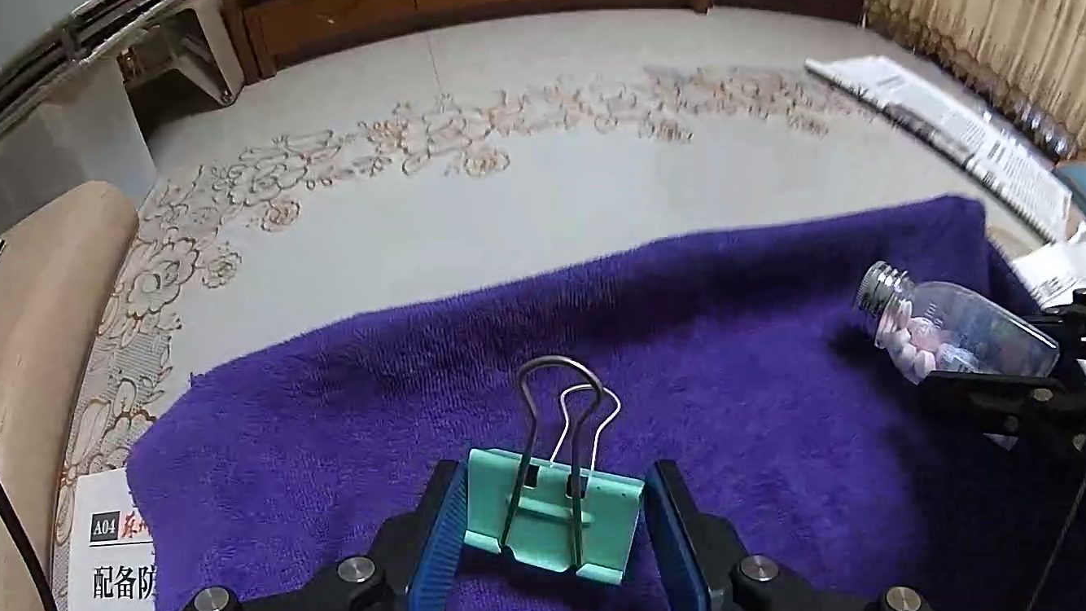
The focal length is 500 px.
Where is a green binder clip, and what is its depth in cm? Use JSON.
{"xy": [556, 518], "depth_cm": 11.1}
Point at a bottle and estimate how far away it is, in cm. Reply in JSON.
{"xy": [931, 327], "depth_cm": 13.8}
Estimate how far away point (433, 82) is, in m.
1.25
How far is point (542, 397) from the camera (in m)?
0.15
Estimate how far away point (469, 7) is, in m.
1.49
